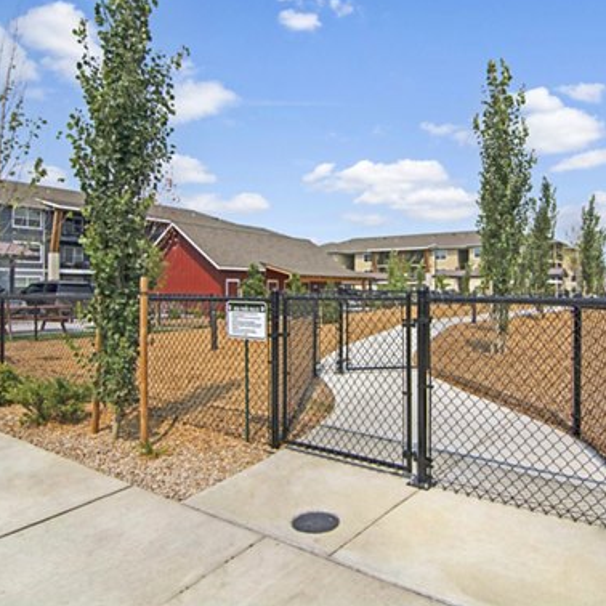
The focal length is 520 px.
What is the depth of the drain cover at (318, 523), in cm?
342.6
